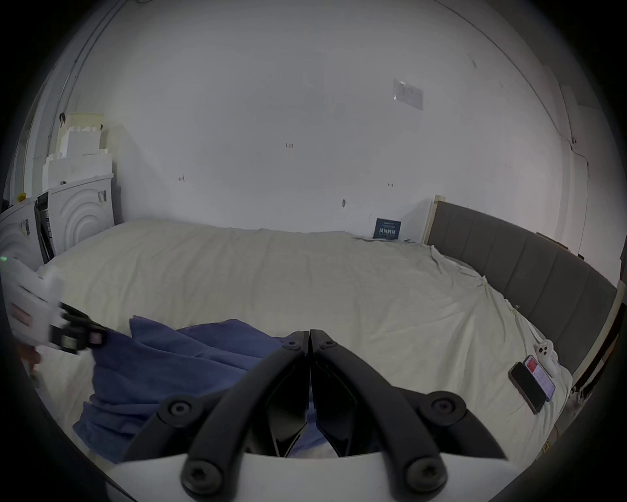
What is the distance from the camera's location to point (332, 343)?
3.39 inches

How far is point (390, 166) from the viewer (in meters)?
0.961

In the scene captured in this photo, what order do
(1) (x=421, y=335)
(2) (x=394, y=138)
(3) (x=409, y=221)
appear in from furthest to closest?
(3) (x=409, y=221) > (2) (x=394, y=138) > (1) (x=421, y=335)

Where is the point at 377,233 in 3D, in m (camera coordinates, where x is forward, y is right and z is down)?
(1.104, 0.392, -0.113)

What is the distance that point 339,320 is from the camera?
382mm

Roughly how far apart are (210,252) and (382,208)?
36.98 inches

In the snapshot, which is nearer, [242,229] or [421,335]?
[421,335]

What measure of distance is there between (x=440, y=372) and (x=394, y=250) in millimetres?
659

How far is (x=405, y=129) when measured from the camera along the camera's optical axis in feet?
2.880

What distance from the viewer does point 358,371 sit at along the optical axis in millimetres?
62

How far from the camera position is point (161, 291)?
13.92 inches

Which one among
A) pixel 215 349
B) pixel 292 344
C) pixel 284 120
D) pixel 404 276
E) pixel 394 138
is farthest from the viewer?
pixel 394 138

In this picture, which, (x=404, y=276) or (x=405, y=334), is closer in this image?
(x=405, y=334)

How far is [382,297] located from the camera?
1.549ft

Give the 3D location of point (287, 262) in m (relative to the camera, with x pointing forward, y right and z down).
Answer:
(0.612, -0.088, 0.038)

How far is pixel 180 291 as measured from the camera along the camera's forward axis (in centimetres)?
37.5

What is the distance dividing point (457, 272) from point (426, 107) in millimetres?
1050

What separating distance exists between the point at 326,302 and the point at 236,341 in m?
0.231

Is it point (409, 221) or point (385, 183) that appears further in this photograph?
point (409, 221)

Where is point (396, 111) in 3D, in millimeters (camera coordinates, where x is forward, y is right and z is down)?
(833, 499, -837)

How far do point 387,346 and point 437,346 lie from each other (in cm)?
12.4

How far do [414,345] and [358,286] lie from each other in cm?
23.6

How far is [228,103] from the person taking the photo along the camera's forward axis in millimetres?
747
